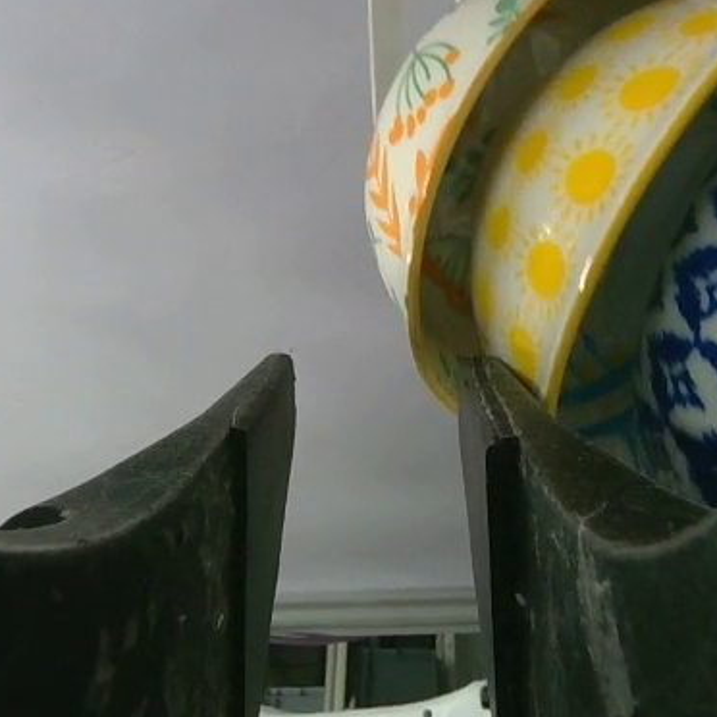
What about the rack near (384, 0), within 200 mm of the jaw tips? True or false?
true
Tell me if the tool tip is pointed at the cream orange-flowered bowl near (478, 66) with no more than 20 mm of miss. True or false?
false
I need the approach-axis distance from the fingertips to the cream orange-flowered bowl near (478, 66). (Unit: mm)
32 mm
